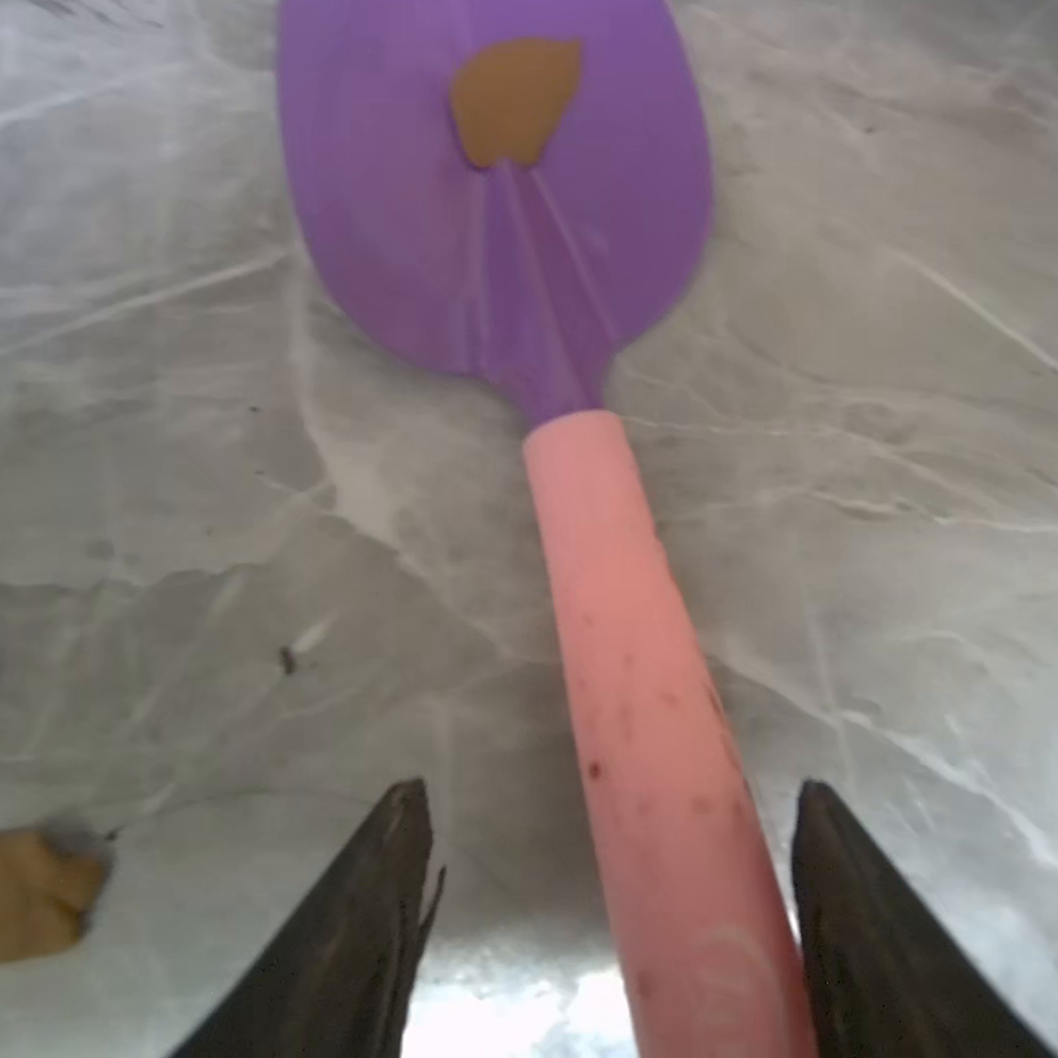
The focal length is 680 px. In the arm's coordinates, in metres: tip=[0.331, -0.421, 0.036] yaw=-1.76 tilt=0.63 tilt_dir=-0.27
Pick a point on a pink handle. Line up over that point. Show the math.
Pink handle: at (615, 579)
Where the gripper would land: (606, 828)
Offset right in the picture ≈ 0.001 m
Offset up in the picture ≈ 0.032 m
Picture right, in the arm's axes = (cos(yaw), sin(yaw)) = (cos(-1.76), sin(-1.76)) = (-0.188, -0.982)
Picture up, in the arm's axes = (-sin(yaw), cos(yaw)) = (0.982, -0.188)
Move = offset right × picture right + offset up × picture up = 0.001 × (-0.188, -0.982) + 0.032 × (0.982, -0.188) = (0.031, -0.007) m
Goal = tip + move = (0.331, -0.421) + (0.031, -0.007) = (0.362, -0.428) m
Distance to move = √(0.031² + (-0.007)²) = 0.032 m
Lined up already (within 0.02 m)? 0.032 ≥ 0.02, so no
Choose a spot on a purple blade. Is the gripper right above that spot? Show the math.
Purple blade: at (395, 52)
Where the gripper would land: (606, 828)
Offset right in the picture ≈ -0.038 m
Offset up in the picture ≈ 0.119 m
Picture right, in the arm's axes = (cos(yaw), sin(yaw)) = (cos(-1.76), sin(-1.76)) = (-0.188, -0.982)
Picture up, in the arm's axes = (-sin(yaw), cos(yaw)) = (0.982, -0.188)
Move = offset right × picture right + offset up × picture up = -0.038 × (-0.188, -0.982) + 0.119 × (0.982, -0.188) = (0.124, 0.015) m
Goal = tip + move = (0.331, -0.421) + (0.124, 0.015) = (0.455, -0.406) m
Distance to move = √(0.124² + 0.015²) = 0.125 m
Lined up (within 0.02 m)? 0.125 ≥ 0.02, so no
